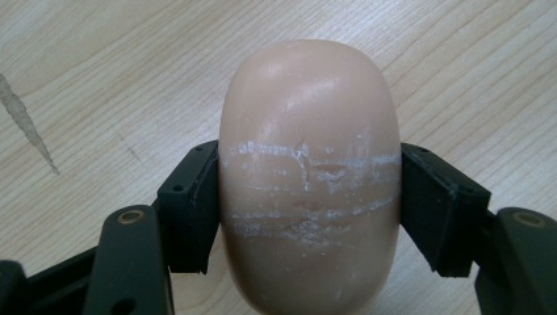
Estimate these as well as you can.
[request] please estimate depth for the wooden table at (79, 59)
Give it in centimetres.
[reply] 13.4 centimeters from the camera.
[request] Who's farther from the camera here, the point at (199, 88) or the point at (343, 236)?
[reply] The point at (199, 88) is the more distant one.
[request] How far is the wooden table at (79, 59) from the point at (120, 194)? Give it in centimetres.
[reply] About 6.7 centimeters apart.
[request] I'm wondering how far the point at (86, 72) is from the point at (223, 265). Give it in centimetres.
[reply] 11.2 centimeters
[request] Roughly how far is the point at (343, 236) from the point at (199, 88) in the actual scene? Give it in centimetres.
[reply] About 9.5 centimeters apart.
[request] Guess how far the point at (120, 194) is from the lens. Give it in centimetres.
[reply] It's 13.4 centimeters away.
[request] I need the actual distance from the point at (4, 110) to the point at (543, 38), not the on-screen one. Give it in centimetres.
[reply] Just about 25.1 centimeters.
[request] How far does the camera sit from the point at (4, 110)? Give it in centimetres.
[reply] Somewhere near 13.6 centimeters.
